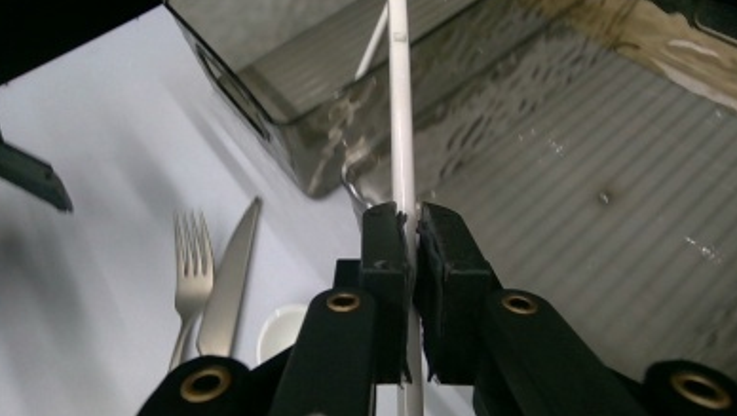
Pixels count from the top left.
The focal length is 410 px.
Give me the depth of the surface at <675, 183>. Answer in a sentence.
Measured from the camera, the surface at <675, 183> is 24.5 cm away.
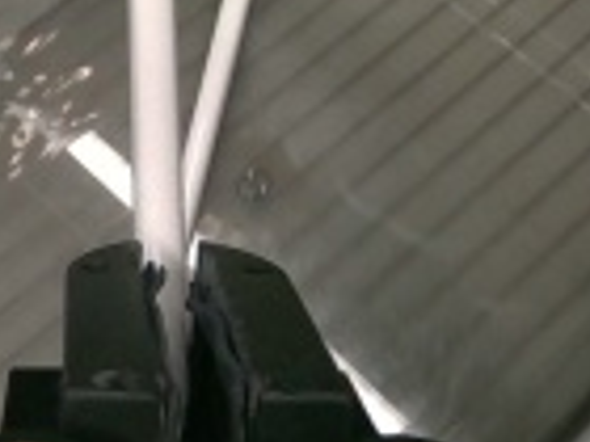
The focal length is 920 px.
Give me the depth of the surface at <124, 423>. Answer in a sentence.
Measured from the camera, the surface at <124, 423> is 7.4 cm away.
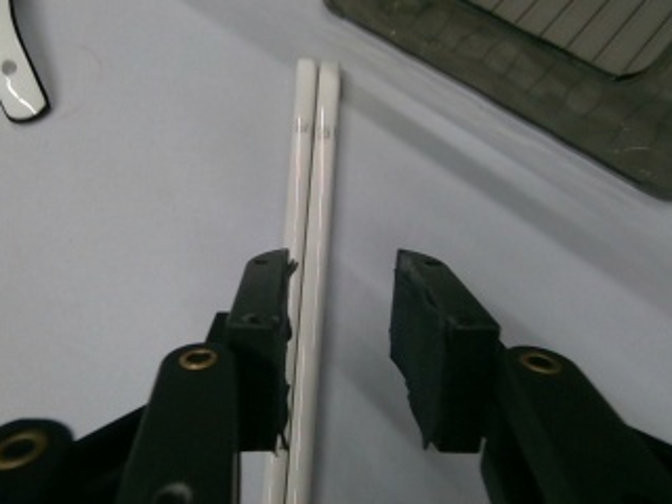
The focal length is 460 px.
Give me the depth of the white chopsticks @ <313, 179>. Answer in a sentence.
Measured from the camera, the white chopsticks @ <313, 179> is 15.4 cm away.
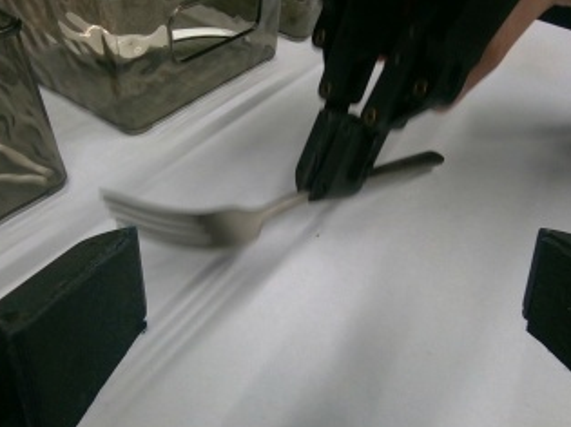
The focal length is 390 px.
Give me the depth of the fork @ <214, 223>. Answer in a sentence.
Measured from the camera, the fork @ <214, 223> is 18.0 cm away.
